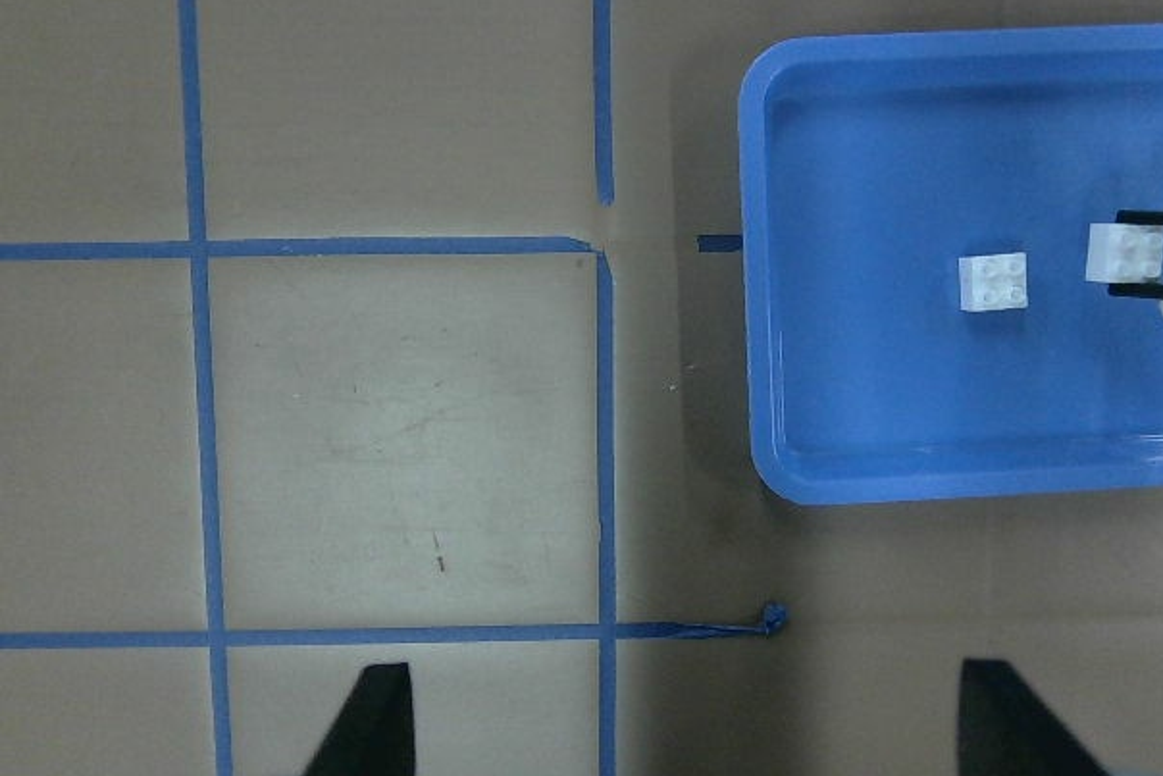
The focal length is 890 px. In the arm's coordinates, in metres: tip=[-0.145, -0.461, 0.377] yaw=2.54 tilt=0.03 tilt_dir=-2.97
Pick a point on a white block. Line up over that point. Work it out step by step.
White block: at (990, 280)
Spot straight below the gripper: (629, 390)
Gap right in the image: about 0.210 m
Gap up in the image: about 0.065 m
Image right, in the arm's axes = (cos(yaw), sin(yaw)) = (cos(2.54), sin(2.54)) = (-0.824, 0.566)
Image up, in the arm's axes = (-sin(yaw), cos(yaw)) = (-0.566, -0.824)
Move = gap right * image right + gap up * image up = 0.210 * (-0.824, 0.566) + 0.065 * (-0.566, -0.824) = (-0.210, 0.065) m
Goal = tip + move = (-0.145, -0.461) + (-0.210, 0.065) = (-0.355, -0.396) m
Length of the move = sqrt((-0.210)^2 + 0.065^2) = 0.220 m
Lined up to begin with (within 0.02 m)? 0.220 >= 0.02, so no
